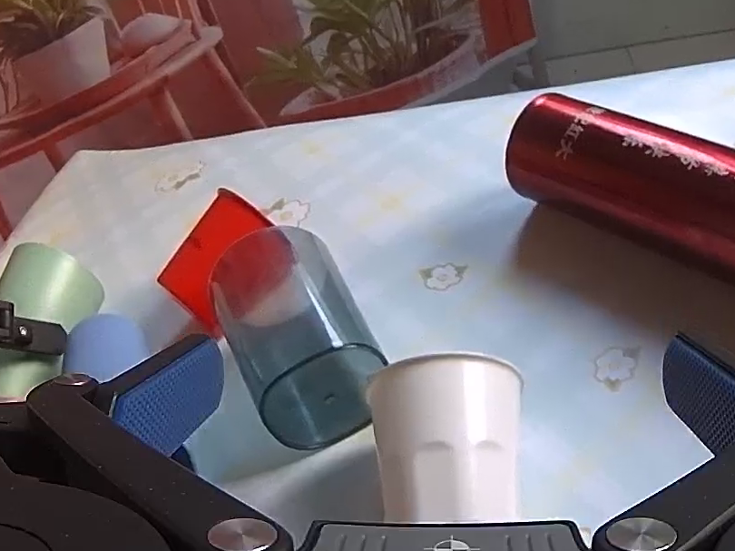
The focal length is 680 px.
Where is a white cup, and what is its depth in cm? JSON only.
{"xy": [445, 438], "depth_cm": 22.7}
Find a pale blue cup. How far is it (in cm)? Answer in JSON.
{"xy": [108, 343], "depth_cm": 30.3}
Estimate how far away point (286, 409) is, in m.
0.271
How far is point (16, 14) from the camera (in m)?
0.736
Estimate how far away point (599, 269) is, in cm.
34.1
